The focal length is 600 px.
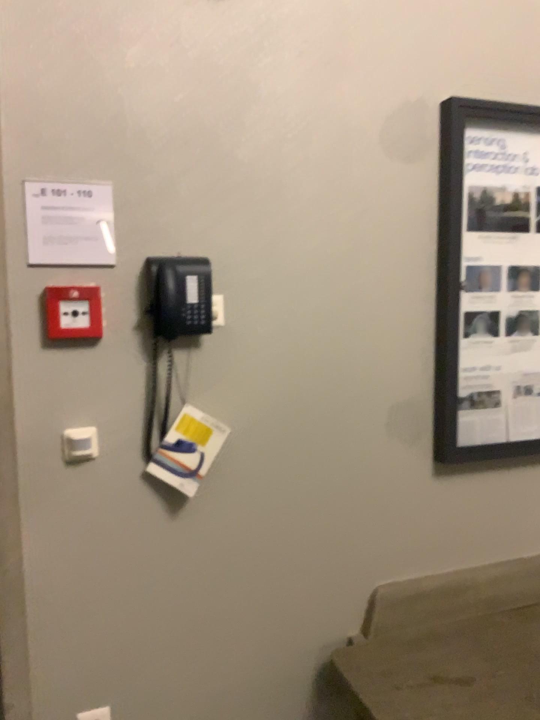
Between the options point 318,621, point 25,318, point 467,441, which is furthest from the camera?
point 467,441

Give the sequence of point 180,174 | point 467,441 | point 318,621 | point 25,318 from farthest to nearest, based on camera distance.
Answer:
point 467,441
point 318,621
point 180,174
point 25,318

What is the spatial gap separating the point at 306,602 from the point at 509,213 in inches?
55.4

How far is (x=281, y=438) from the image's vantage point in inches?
71.1

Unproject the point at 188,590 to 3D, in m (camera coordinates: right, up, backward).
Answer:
(-0.23, -0.69, -1.74)

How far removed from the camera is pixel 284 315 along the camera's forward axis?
178 cm

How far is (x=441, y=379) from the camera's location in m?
1.91

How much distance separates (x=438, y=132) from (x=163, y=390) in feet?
3.77

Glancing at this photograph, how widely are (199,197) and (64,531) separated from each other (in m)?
0.98

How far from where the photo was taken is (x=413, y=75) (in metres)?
1.85

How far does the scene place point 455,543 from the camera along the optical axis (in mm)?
2055

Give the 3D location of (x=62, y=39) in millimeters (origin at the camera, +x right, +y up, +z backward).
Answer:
(-521, 786, -1521)

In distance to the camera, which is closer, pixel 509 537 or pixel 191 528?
pixel 191 528

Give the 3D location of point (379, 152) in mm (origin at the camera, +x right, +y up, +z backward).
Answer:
(336, 608, -1836)

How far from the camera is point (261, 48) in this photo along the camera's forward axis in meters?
1.69

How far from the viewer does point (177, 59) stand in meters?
1.62

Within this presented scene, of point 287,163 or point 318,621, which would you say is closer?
point 287,163

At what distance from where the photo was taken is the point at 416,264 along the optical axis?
1.90m

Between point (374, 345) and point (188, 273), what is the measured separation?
639 mm

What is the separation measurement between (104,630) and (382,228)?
4.65 feet

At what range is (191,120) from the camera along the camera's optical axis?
1645 millimetres

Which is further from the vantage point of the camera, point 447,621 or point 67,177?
point 447,621

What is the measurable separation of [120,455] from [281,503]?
0.50 m
